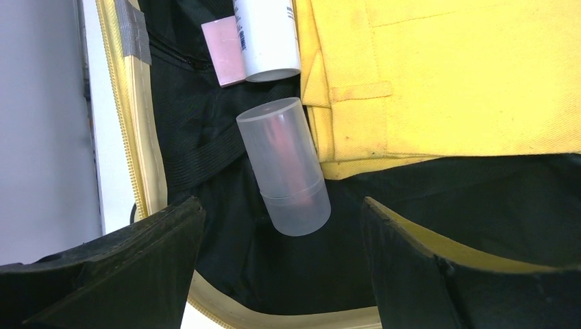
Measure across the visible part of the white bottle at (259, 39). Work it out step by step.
Real size ≈ 4.1 cm
Edges: (239, 42), (296, 35)
Size in the image = √((296 − 239)² + (42 − 35)²) = 57 px
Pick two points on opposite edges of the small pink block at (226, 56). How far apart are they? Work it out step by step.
Real size ≈ 5.3 cm
Edges: (217, 20), (233, 84)
Size in the image = √((233 − 217)² + (84 − 20)²) = 66 px
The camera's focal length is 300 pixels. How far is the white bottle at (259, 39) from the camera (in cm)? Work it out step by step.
Depth = focal length × real size / size in the image = 300 × 4.1 / 57 = 21.6 cm
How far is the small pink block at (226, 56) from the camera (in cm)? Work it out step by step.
Depth = focal length × real size / size in the image = 300 × 5.3 / 66 = 24.1 cm
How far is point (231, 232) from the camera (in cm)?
21.0
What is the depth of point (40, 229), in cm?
26.1
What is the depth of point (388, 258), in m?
0.104
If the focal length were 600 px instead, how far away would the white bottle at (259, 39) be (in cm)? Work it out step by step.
Depth = focal length × real size / size in the image = 600 × 4.1 / 57 = 43.2 cm
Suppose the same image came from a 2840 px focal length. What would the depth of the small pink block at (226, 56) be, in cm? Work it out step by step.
Depth = focal length × real size / size in the image = 2840 × 5.3 / 66 = 228.1 cm
